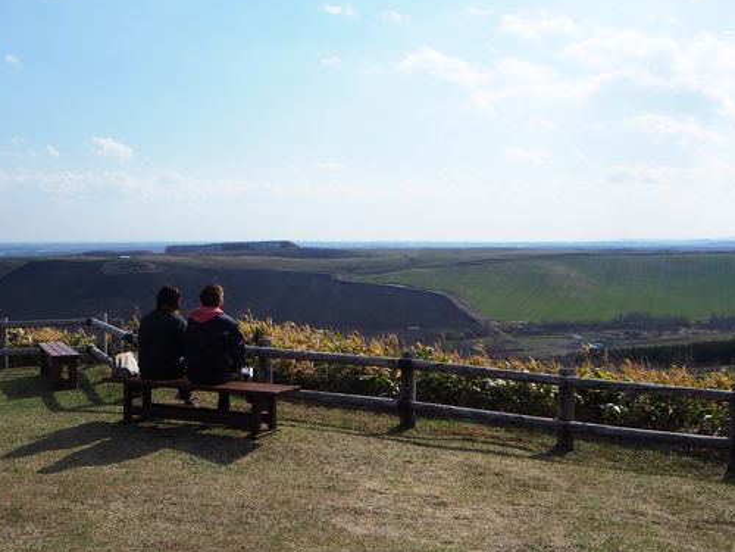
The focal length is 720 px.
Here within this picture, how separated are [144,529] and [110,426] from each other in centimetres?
387

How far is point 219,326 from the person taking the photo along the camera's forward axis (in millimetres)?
9029

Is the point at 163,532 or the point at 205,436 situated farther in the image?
the point at 205,436

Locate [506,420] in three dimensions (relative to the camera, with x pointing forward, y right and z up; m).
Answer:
(9.89, 1.88, -1.96)

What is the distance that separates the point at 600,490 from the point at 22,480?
587cm

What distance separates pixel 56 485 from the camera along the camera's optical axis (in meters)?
7.02

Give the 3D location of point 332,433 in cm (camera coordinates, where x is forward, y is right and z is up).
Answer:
(959, -46, -209)

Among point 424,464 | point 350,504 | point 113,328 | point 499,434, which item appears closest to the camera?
point 350,504

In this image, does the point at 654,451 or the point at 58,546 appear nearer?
the point at 58,546

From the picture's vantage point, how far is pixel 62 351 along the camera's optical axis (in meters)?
12.5

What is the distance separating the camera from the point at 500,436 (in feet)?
33.3

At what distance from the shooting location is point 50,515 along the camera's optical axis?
6.22 m

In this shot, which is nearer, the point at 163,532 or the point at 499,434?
the point at 163,532

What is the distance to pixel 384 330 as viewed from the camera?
76.1 meters

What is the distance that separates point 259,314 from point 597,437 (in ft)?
231

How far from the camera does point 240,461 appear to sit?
26.1 ft

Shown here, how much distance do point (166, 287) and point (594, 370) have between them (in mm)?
7252

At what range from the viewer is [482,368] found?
404 inches

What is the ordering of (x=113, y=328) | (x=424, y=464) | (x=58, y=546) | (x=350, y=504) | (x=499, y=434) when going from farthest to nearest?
(x=113, y=328) → (x=499, y=434) → (x=424, y=464) → (x=350, y=504) → (x=58, y=546)

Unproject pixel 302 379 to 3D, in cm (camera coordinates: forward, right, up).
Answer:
(1337, -122, -191)

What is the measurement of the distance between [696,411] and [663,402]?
0.45 metres

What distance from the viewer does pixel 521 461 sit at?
8688 mm

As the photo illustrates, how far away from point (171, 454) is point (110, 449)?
2.48 feet
